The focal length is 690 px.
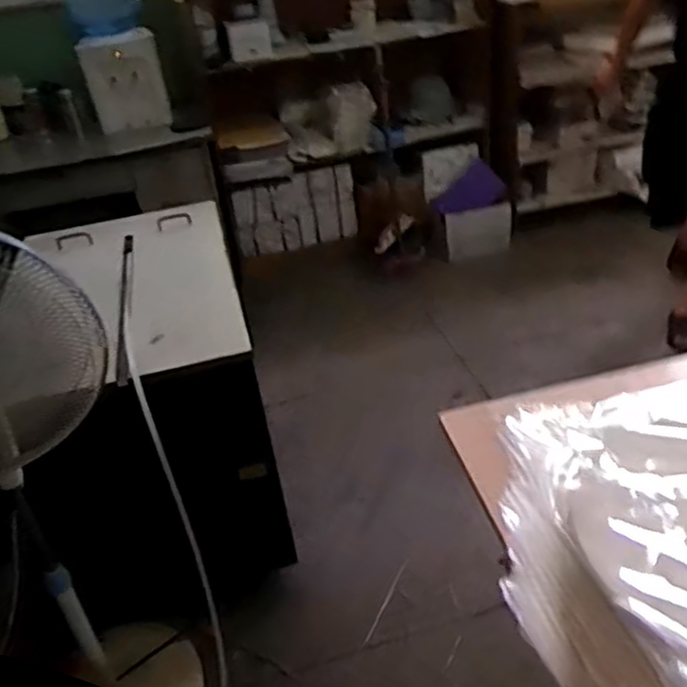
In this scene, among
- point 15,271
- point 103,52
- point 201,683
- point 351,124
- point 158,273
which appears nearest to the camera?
point 15,271

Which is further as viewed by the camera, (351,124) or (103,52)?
(351,124)

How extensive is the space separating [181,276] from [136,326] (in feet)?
0.719

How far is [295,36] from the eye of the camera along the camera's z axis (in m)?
2.615

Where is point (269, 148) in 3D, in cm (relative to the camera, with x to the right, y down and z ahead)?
(-26.6, -70.3, 248.1)

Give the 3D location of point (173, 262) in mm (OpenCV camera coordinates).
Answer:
(-408, -194, 1648)

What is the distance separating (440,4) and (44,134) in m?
1.515

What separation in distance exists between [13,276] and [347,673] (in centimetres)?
105.4

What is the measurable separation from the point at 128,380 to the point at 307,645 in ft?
2.346

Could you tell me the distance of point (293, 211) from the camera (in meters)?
2.678

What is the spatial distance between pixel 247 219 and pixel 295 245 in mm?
224

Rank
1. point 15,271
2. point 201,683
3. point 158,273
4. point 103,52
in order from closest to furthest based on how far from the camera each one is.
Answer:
point 15,271 → point 201,683 → point 158,273 → point 103,52

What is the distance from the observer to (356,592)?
5.257ft

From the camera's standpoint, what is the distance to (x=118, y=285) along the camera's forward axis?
1579 mm

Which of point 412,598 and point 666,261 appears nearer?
point 412,598

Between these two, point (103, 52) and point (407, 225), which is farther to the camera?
point (407, 225)

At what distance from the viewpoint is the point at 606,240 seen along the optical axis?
2.471 meters

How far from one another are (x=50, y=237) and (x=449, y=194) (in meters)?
1.557

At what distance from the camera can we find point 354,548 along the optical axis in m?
1.701

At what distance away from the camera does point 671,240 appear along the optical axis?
96.25 inches

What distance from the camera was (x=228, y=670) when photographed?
1.465 meters

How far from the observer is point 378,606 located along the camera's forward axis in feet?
5.163

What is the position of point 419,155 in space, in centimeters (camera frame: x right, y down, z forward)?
(30.4, -75.6, 275.9)
